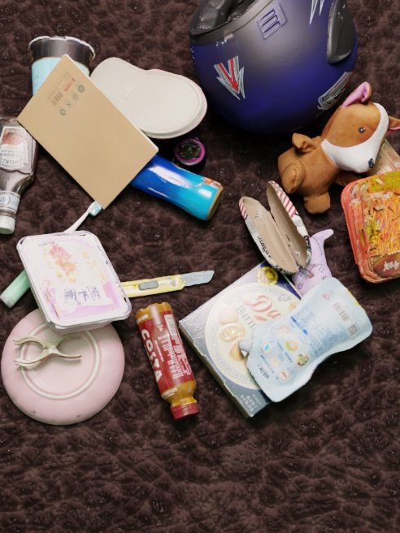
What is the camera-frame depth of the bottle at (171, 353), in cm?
113.0
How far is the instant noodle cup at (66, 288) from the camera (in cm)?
113.6
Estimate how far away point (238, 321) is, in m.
1.122
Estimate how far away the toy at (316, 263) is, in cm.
117.5
